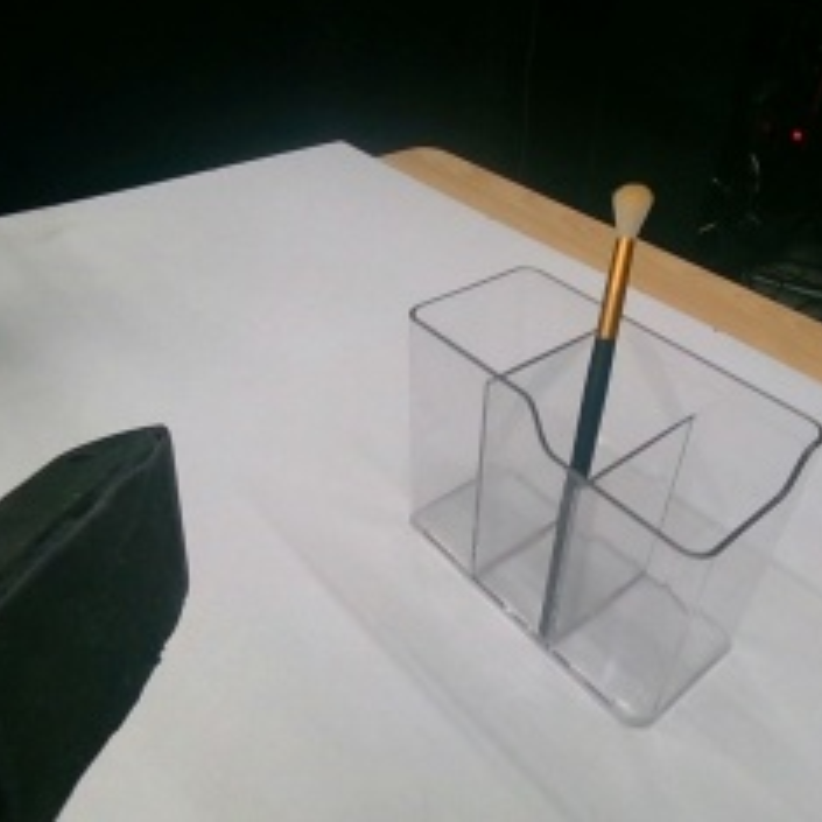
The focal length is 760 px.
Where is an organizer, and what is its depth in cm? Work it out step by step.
Position in the image: (694, 449)
Endpoints: (411, 399), (753, 589)
Apparent size = √((753 - 411)² + (589 - 399)²) = 391 px
Real size ≈ 13.2 cm
Depth = focal length · real size / apparent size = 760 · 13.2 / 391 = 25.7 cm
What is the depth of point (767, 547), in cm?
23.4
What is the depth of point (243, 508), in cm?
32.4
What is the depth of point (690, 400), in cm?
25.8
